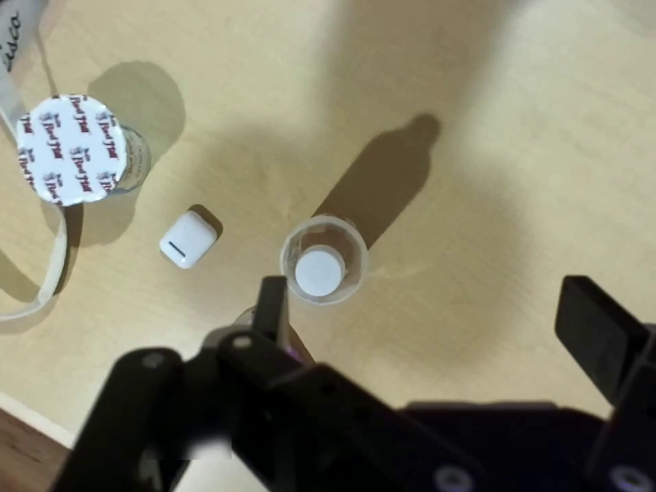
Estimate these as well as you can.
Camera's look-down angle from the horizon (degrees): 84
